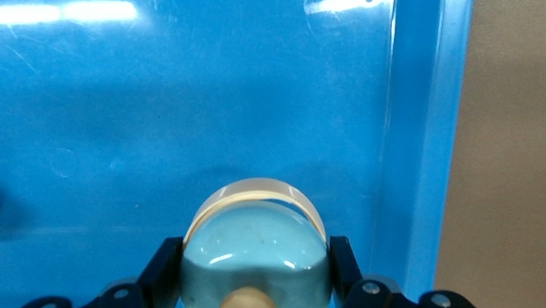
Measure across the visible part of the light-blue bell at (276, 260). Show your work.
Actual span ≈ 5.4 cm
Opposite edges: (181, 260), (329, 260)
Span in pixels = 329 − 181 = 148 px
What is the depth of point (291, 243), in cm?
12.7
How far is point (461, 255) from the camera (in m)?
0.206
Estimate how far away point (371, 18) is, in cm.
17.9
